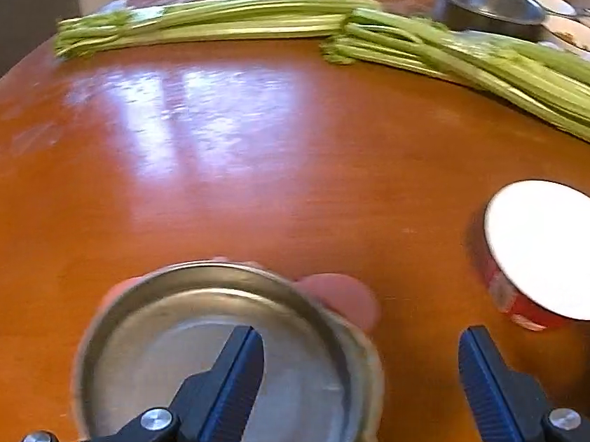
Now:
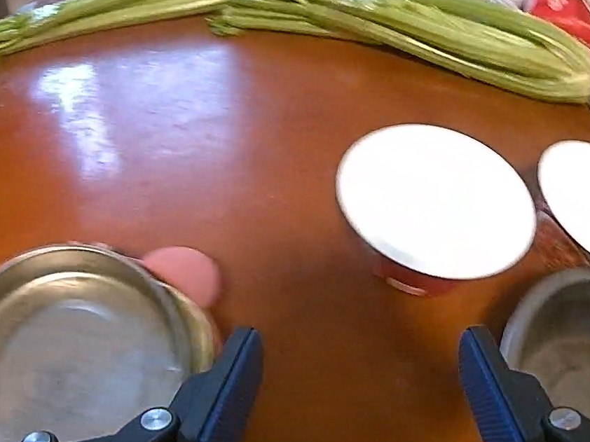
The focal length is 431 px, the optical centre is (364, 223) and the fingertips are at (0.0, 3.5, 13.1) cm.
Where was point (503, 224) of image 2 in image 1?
out of view
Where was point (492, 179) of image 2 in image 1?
out of view
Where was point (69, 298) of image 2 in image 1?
[213, 313]
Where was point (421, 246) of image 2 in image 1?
[547, 288]
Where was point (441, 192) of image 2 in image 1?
[564, 244]
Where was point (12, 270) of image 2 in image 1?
[154, 279]
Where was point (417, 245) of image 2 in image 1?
[543, 287]
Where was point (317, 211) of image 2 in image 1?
[434, 246]
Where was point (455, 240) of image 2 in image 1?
[571, 283]
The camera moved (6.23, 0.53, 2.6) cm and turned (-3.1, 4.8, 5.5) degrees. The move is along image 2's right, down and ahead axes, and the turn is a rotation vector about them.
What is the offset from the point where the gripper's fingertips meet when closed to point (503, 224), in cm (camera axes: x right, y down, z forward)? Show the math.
Match in image 1: out of view, so can't triangulate
Depth ≈ 22.5 cm
Right of the camera ≈ 7.5 cm
Down from the camera ≈ 0.1 cm
From the fingertips = (right, down, depth) − fingertips = (7.5, 0.1, 22.5) − (0.0, 3.5, 13.1) = (7.5, -3.4, 9.4) cm
Between the fingers? no
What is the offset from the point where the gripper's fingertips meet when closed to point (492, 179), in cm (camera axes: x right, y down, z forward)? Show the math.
Match in image 1: out of view, so can't triangulate
Depth ≈ 24.6 cm
Right of the camera ≈ 7.5 cm
Down from the camera ≈ -2.6 cm
From the fingertips = (right, down, depth) − fingertips = (7.5, -2.6, 24.6) − (0.0, 3.5, 13.1) = (7.5, -6.1, 11.5) cm
Between the fingers? no
